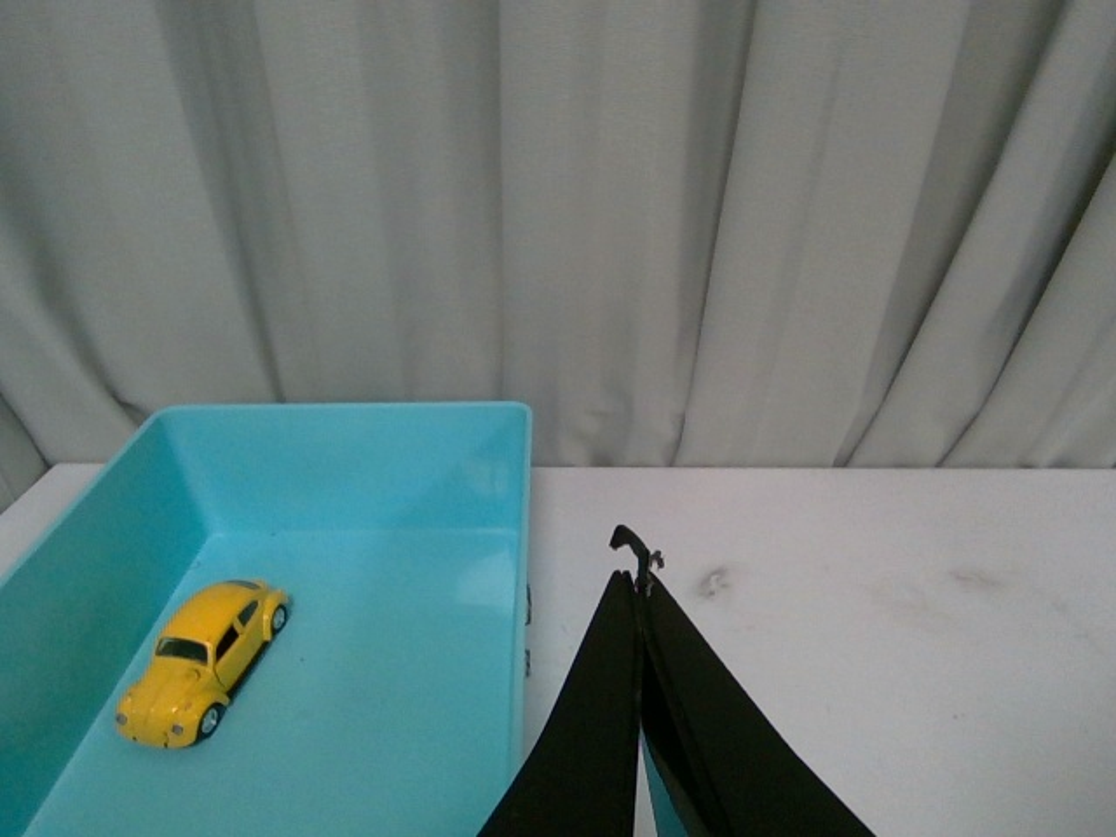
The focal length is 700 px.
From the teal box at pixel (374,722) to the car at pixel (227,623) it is 9.5 cm.
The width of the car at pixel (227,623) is 4.8 cm.
